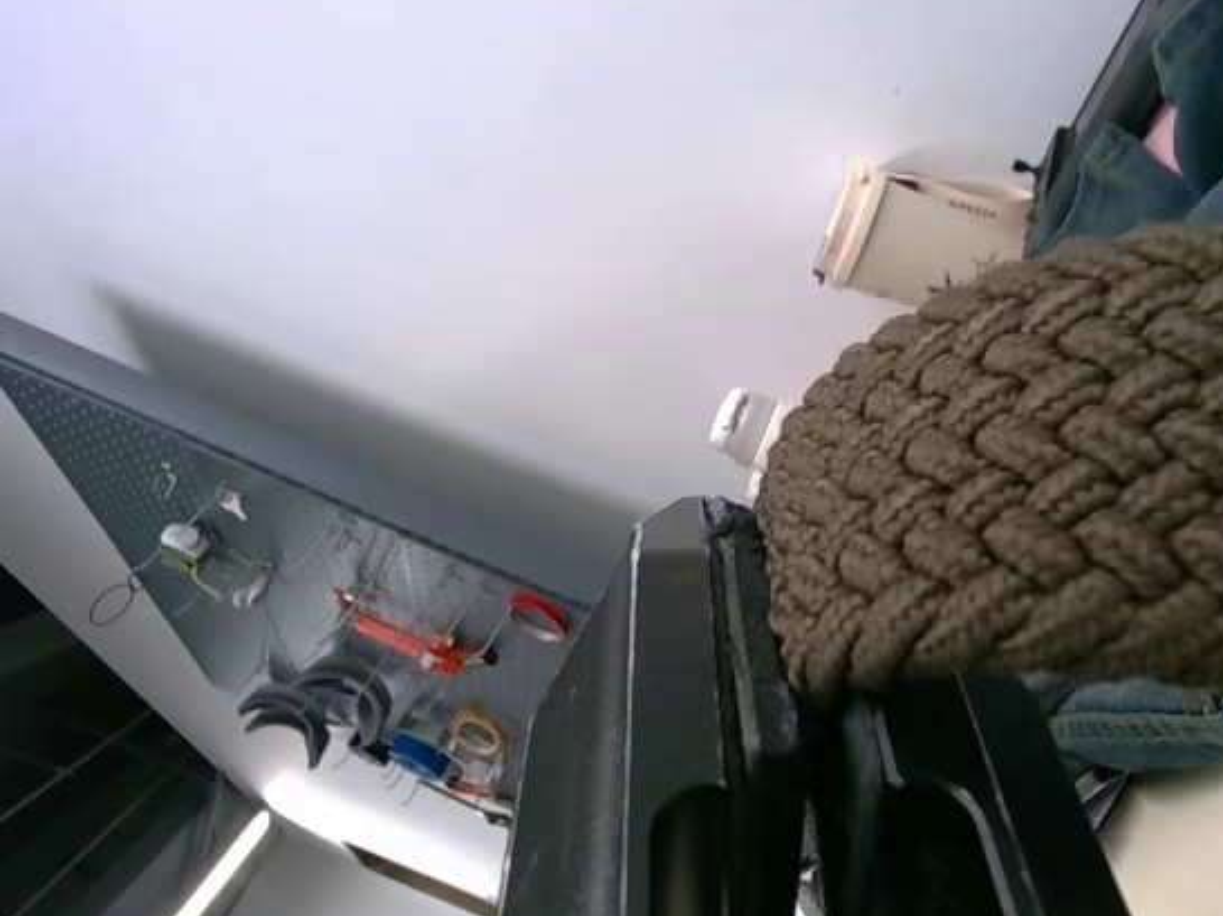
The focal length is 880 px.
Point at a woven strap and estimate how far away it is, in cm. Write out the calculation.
Position in the image: (1136, 455)
Edge pixels: (1095, 242), (1095, 677)
Span in pixels = 677 - 242 = 435 px
Actual span ≈ 3.2 cm
Depth = focal length · actual span / span in pixels = 880 · 3.2 / 435 = 6.5 cm
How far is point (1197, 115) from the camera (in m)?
0.395
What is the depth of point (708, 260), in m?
0.825
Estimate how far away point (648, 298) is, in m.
0.879
